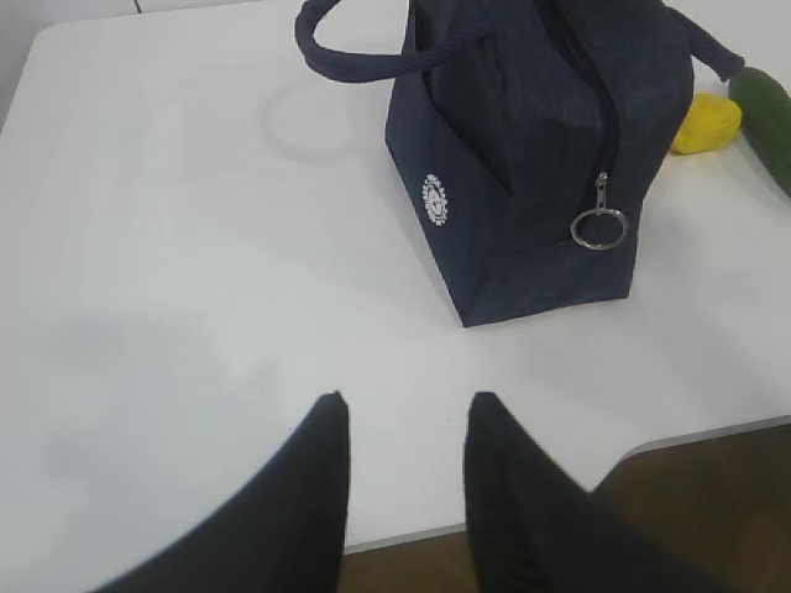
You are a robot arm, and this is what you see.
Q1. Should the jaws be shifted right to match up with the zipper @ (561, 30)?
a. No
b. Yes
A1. b

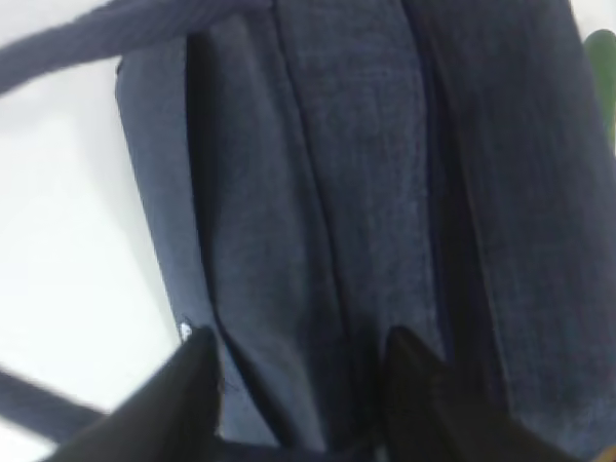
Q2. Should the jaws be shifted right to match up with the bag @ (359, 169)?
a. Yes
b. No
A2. a

